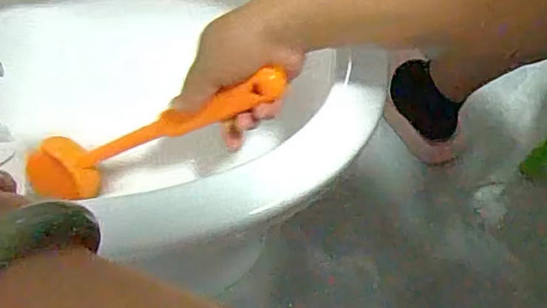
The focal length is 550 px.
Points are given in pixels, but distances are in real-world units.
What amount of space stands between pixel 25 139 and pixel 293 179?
0.37 metres

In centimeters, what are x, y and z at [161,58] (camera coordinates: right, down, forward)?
(-13.1, -11.1, 64.5)

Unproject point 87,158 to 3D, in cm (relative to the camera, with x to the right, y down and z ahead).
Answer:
(-19.3, 0.4, 57.2)

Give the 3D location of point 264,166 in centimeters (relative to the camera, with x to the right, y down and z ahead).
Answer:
(-0.6, 1.0, 40.5)

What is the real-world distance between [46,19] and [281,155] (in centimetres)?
34.1

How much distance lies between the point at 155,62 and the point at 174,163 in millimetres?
125

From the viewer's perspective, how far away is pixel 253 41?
401mm

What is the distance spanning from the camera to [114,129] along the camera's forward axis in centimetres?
66.5

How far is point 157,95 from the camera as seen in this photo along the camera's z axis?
663 millimetres

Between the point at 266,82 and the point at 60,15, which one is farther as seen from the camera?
the point at 60,15

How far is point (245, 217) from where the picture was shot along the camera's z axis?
38.6 centimetres

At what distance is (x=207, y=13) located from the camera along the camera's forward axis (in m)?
0.60

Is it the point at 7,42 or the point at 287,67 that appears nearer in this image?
the point at 287,67

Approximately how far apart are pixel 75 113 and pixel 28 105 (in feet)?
0.17

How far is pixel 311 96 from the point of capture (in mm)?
593

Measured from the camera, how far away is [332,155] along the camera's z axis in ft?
1.34

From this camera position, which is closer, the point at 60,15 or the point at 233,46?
the point at 233,46

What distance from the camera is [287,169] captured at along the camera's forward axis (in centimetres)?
40.3

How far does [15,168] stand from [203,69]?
31.4 cm

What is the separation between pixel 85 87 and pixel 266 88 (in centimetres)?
30.1

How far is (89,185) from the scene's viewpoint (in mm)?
612
